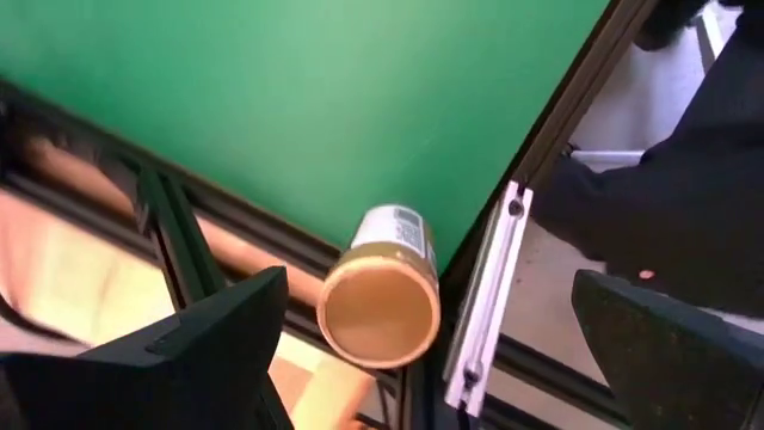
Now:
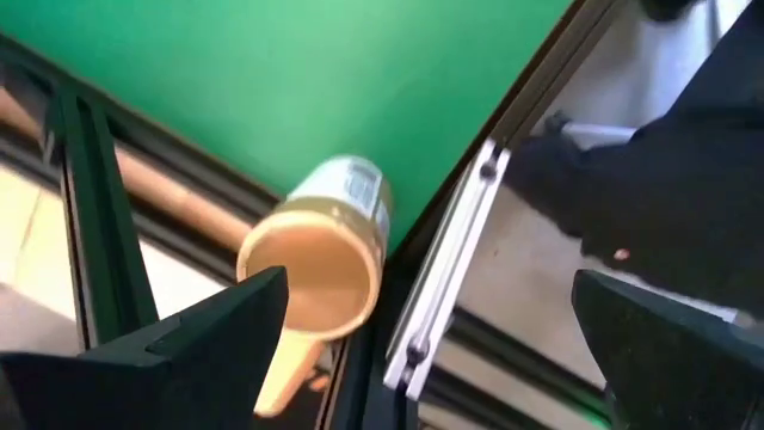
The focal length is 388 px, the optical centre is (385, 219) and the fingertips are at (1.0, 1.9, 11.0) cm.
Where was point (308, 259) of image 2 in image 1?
[378, 298]
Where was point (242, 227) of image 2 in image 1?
[313, 281]
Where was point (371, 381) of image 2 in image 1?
[436, 402]
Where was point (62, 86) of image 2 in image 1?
[145, 164]
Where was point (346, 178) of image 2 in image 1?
[396, 223]
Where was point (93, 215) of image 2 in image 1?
[195, 277]
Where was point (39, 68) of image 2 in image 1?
[126, 152]
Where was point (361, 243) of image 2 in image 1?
[423, 279]
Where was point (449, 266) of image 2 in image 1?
[492, 295]
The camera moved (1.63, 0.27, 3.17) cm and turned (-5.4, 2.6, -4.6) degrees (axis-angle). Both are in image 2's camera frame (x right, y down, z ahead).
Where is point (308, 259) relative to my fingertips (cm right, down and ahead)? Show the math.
Same point in image 1: (378, 298)
Lens distortion: small
Corrected for the turn = (378, 298) rotated by (5.4, -2.6, 4.6) degrees = (356, 259)
Disparity in x = 356 - 308 = 48 px
Pixels from centre = 356 - 385 = -29 px
Depth = (focal length · move right - pixels from centre · move ahead) / disparity = (388 · 1.63 - (-29) · 3.17) / 48 = (632.44 - (-91.93)) / 48 = 724.37 / 48 = 15.1 cm
Right of the camera = (x - centre x) · depth / focal length = (308 - 385) · 15.1 / 388 = -3.0 cm
Down from the camera = (y - centre y) · depth / focal length = (259 - 219) · 15.1 / 388 = 1.6 cm
From the fingertips = (right, down, depth) - fingertips = (-3.0, 1.6, 15.1) - (1.0, 1.9, 11.0) = (-4.0, -0.3, 4.1) cm
If I closed now, would that point be between the fingertips? no
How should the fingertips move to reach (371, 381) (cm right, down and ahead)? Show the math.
Same point in image 1: (436, 402)
Lens distortion: small
Corrected for the turn = (436, 402) rotated by (5.4, -2.6, 4.6) degrees = (404, 361)
Disparity in x = 404 - 371 = 33 px
Pixels from centre = 404 - 385 = 19 px
Depth = (focal length · move right - pixels from centre · move ahead) / disparity = (388 · 1.63 - 19 · 3.17) / 33 = (632.44 - 60.23) / 33 = 572.21 / 33 = 17.3 cm
Right of the camera = (x - centre x) · depth / focal length = (371 - 385) · 17.3 / 388 = -0.6 cm
Down from the camera = (y - centre y) · depth / focal length = (381 - 219) · 17.3 / 388 = 7.2 cm
From the fingertips = (right, down, depth) - fingertips = (-0.6, 7.2, 17.3) - (1.0, 1.9, 11.0) = (-1.6, 5.3, 6.3) cm
If I closed now, would that point be between the fingertips? no
